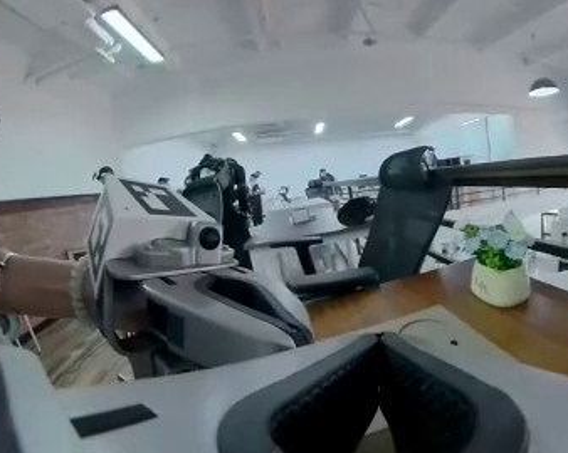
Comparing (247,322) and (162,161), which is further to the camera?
(162,161)

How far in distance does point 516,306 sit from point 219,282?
0.499 meters

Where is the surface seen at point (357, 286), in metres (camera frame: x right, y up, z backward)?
(0.177, -0.153, -0.618)

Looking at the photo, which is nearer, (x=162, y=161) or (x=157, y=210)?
(x=157, y=210)

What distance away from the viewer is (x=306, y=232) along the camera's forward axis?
145.0cm

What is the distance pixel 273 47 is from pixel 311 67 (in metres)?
0.761

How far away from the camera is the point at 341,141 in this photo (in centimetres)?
462.2

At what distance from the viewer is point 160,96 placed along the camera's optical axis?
4174 millimetres

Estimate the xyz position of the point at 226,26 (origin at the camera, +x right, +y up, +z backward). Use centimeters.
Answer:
(-105.4, 285.0, -329.8)

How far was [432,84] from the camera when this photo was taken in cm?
351.8

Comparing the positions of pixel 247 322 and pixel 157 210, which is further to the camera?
pixel 157 210

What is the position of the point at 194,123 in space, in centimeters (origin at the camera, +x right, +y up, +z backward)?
(-156.6, 166.7, -425.7)

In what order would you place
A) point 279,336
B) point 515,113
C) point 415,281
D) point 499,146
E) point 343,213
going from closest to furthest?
point 279,336 < point 415,281 < point 343,213 < point 515,113 < point 499,146

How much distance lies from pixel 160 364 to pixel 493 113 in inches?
216.44

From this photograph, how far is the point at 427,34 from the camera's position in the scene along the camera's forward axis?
10.367 ft

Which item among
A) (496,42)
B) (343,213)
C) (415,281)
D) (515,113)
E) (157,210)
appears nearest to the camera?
(157,210)

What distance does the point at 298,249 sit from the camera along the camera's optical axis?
1197 millimetres

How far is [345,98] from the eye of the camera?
3.913 metres

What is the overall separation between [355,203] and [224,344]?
1475 mm

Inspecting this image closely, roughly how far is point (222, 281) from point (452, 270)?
0.615m

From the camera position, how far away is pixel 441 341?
0.919ft

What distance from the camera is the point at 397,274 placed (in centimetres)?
85.8

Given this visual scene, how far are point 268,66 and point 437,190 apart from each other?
418.4 centimetres
